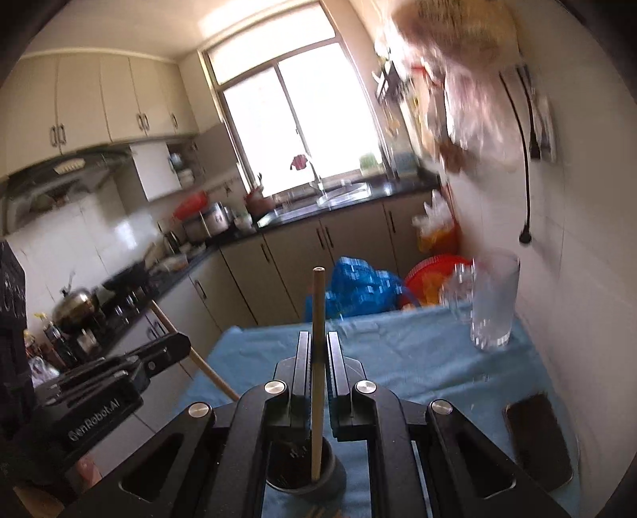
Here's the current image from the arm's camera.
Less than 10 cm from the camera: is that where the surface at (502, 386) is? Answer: No
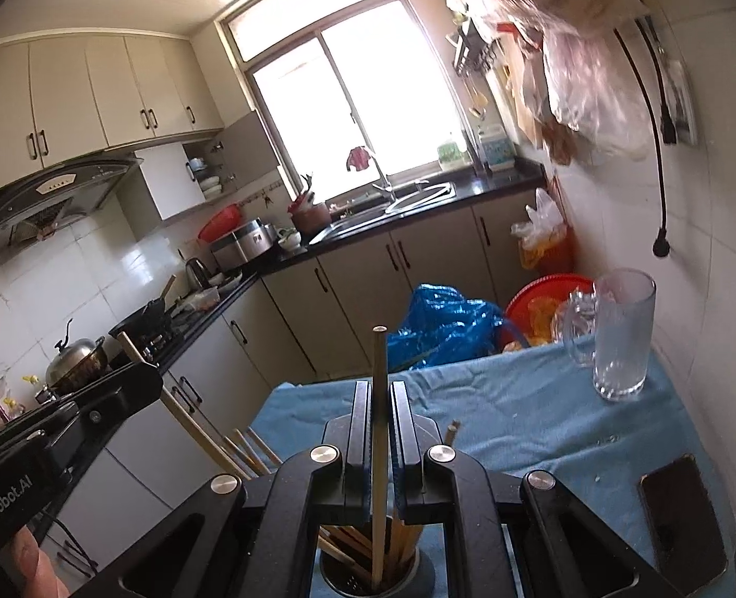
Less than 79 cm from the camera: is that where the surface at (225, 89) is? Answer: No
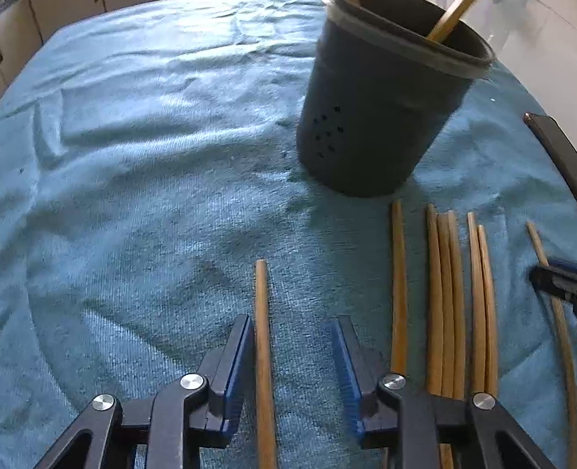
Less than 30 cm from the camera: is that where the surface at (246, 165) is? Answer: Yes
